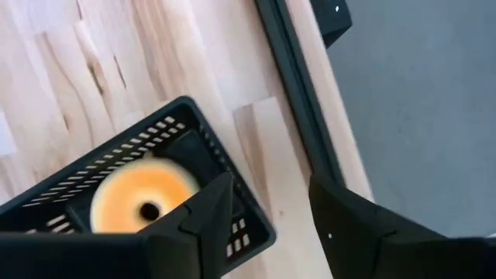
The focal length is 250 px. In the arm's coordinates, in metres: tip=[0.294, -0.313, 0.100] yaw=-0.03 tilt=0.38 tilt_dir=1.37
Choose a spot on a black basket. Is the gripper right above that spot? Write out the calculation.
Black basket: at (49, 209)
Where the gripper would land: (252, 165)
Error right in the picture ~ -0.158 m
Error up in the picture ~ -0.033 m
Picture right, in the arm's axes = (cos(yaw), sin(yaw)) = (cos(-0.03), sin(-0.03)) = (1.000, -0.030)
Picture up, in the arm's axes = (-sin(yaw), cos(yaw)) = (0.030, 1.000)
Move = error right * picture right + error up * picture up = -0.158 * (1.000, -0.030) + (-0.033) * (0.030, 1.000) = (-0.159, -0.028) m
Goal = tip + move = (0.294, -0.313) + (-0.159, -0.028) = (0.135, -0.341) m
Length of the move = sqrt((-0.159)**2 + (-0.028)**2) = 0.161 m
Lined up (within 0.02 m)? 0.161 >= 0.02, so no
